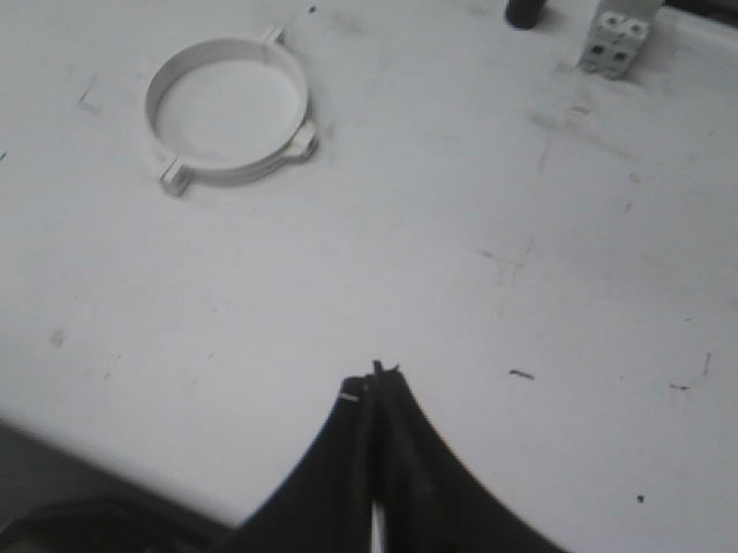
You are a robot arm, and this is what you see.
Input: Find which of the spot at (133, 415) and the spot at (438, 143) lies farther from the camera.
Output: the spot at (438, 143)
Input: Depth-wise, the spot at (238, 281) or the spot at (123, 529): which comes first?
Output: the spot at (123, 529)
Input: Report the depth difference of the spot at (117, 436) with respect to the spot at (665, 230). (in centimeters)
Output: about -7.1 centimeters
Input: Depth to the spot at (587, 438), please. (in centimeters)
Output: about 34.3 centimeters
